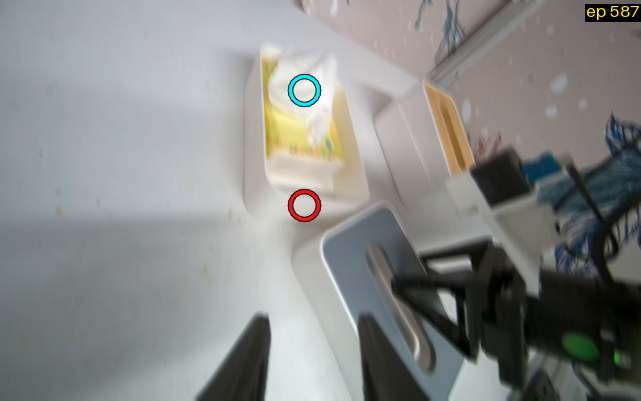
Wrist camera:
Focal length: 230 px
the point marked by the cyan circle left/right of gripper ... Left
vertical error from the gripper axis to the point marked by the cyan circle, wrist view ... Up 7.3 cm
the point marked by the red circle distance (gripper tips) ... 12.7 cm
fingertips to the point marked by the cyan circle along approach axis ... 20.8 cm
